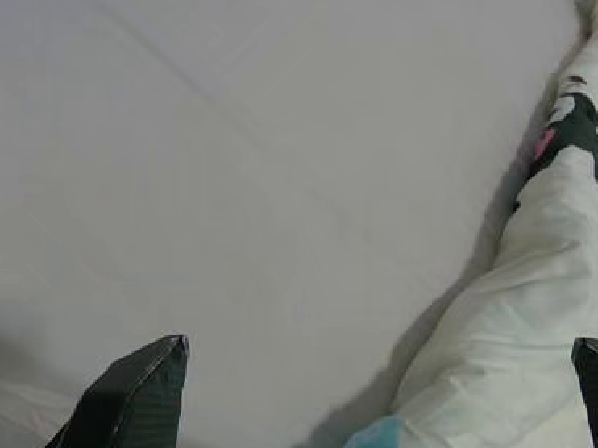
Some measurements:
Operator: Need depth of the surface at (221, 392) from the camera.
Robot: Close to 340 millimeters.
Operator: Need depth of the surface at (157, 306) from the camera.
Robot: Close to 337 millimeters.
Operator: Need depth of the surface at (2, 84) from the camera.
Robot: Close to 336 millimeters.
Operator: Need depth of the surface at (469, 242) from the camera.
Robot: Close to 507 millimeters.
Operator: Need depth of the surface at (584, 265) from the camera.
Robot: Close to 453 millimeters.
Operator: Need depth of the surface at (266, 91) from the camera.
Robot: Close to 440 millimeters.
